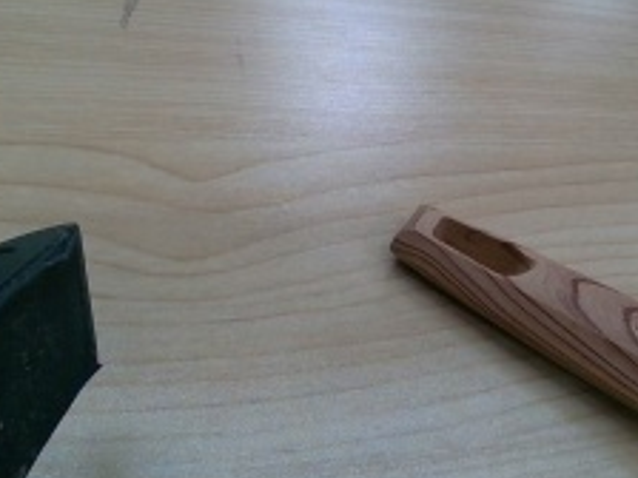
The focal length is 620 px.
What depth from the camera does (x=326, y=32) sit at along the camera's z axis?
0.691 ft

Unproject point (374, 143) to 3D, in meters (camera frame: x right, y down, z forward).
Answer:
(0.016, -0.027, 0.177)

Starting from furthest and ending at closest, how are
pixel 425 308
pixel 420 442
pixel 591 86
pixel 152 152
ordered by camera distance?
pixel 591 86 > pixel 152 152 > pixel 425 308 > pixel 420 442

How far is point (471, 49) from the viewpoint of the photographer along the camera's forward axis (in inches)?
8.53

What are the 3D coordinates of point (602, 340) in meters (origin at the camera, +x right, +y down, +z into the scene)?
(0.060, 0.021, 0.128)

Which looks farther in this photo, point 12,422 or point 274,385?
point 274,385

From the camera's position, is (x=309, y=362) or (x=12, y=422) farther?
(x=309, y=362)

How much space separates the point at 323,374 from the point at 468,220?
0.061 meters

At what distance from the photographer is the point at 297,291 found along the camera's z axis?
14.1cm

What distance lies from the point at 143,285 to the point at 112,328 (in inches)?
0.48

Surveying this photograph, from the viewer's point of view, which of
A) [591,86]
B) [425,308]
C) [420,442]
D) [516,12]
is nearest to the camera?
[420,442]

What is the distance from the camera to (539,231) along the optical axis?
16.4 centimetres

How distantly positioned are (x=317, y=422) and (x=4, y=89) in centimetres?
12.6

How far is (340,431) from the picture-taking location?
121mm

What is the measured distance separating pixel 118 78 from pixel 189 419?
0.107 m

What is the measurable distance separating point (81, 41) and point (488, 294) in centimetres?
14.2

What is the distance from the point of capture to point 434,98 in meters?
0.196

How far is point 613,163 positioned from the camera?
0.186m

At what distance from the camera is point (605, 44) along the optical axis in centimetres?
23.3

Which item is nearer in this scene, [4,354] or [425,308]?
[4,354]

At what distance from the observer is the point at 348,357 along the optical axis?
0.132m

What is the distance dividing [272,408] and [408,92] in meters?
0.114

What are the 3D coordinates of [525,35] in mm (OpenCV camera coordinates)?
(77, -76, 229)
